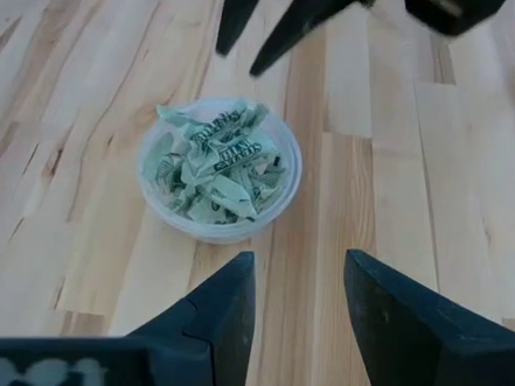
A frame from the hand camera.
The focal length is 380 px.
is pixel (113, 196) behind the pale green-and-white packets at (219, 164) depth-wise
Yes
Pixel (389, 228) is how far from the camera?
About 29 centimetres
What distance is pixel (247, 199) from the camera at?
About 24 centimetres
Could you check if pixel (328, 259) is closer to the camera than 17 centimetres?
No
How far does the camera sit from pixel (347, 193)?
About 30 centimetres
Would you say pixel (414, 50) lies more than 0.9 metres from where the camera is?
No
